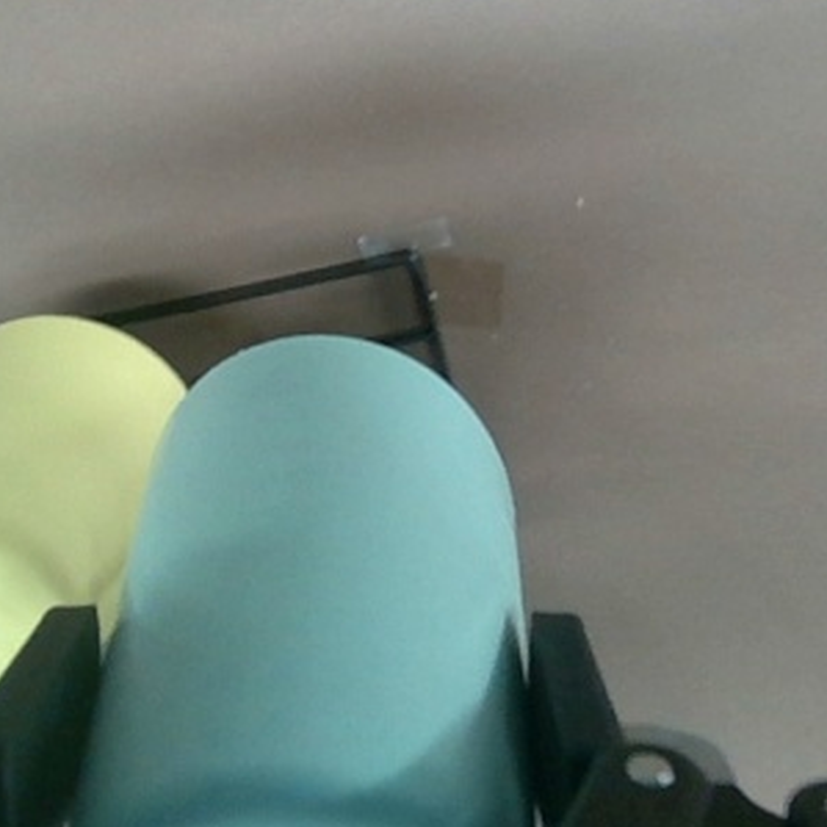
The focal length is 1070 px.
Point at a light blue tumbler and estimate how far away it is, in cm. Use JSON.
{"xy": [308, 764], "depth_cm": 11.1}
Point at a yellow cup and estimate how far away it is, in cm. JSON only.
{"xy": [1, 518], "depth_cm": 22.3}
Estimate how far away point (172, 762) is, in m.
0.114
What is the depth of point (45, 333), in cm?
27.5
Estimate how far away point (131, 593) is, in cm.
14.6
